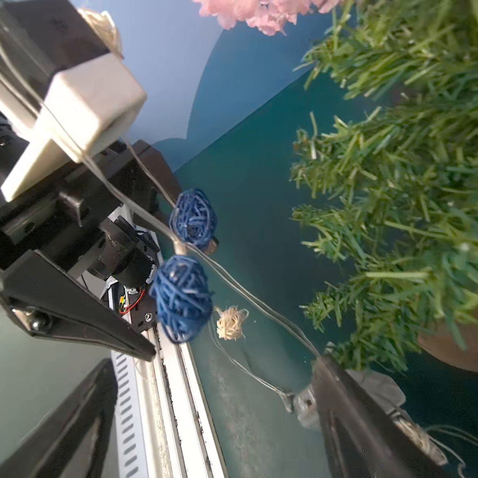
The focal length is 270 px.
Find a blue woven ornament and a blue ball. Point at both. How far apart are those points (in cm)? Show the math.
Blue woven ornament: at (198, 213), depth ≈ 15.4 cm
Blue ball: at (185, 319), depth ≈ 11.8 cm
Offset in the image plane ≈ 4.6 cm
Depth offset = 15.4 - 11.8 = 3.6 cm
Distance = √(offset in the image plane² + depth offset²) = √(4.6² + 3.6²) = 5.8 cm
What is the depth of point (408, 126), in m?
0.14
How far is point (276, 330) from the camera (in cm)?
35.4
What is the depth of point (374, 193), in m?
0.15
